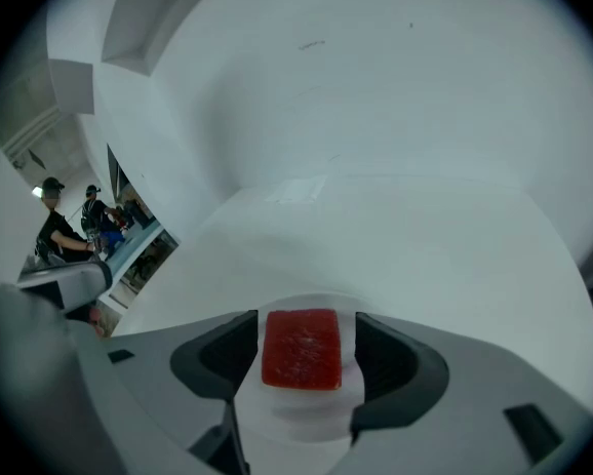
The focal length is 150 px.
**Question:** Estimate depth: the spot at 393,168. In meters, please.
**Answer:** Roughly 0.265 m from the viewpoint.

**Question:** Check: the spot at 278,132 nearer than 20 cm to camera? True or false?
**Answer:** False

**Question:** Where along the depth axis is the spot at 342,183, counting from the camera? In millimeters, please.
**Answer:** About 309 mm from the camera.

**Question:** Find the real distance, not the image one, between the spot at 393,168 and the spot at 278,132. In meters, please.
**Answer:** I get 0.269 m.

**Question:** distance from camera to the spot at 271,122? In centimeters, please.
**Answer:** Approximately 31.0 cm.

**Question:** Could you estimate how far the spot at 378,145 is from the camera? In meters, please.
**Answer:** The camera is 0.249 m from the spot at 378,145.

